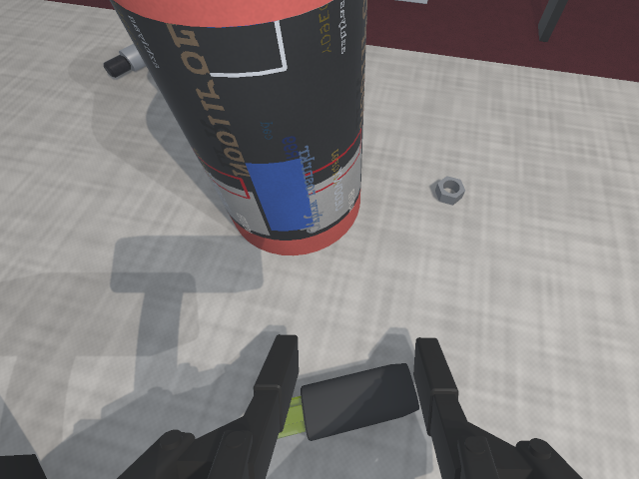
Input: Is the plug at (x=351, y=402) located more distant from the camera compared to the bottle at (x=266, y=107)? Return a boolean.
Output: True
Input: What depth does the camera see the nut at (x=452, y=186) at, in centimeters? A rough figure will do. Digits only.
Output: 18
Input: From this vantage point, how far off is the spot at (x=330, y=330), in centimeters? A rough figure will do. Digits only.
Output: 15
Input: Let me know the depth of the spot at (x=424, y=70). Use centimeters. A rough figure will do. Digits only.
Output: 23
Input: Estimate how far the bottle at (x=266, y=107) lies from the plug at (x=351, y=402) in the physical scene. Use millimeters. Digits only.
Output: 101
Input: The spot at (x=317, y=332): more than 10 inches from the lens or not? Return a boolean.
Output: False
